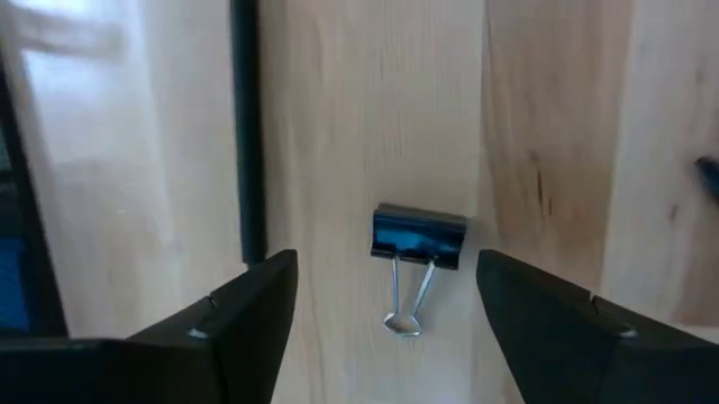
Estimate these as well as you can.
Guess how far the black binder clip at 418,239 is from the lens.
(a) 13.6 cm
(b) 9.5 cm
(a)

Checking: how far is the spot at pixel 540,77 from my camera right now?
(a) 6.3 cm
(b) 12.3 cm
(b)

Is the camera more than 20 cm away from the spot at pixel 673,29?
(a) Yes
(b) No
(b)

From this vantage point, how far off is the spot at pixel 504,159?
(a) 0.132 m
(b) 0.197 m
(a)

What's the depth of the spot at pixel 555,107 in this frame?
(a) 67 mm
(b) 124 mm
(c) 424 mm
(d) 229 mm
(b)

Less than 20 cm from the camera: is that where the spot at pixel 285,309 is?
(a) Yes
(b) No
(a)

